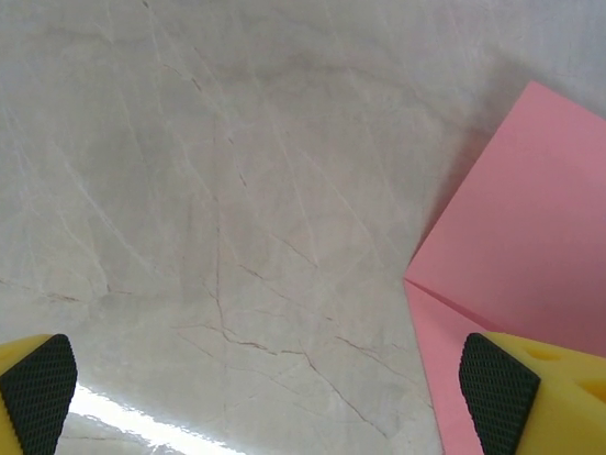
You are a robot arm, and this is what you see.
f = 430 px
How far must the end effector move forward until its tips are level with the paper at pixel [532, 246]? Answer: 103 mm ahead.
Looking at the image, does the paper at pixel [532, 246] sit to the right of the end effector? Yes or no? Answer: Yes
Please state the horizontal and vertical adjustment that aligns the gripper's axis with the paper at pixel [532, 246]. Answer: Move 128 mm right and 40 mm down.
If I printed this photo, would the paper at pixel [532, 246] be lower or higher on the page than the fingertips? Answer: In the photo, the paper at pixel [532, 246] appears higher than the fingertips.
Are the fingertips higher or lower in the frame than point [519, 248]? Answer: The fingertips are lower in the frame.
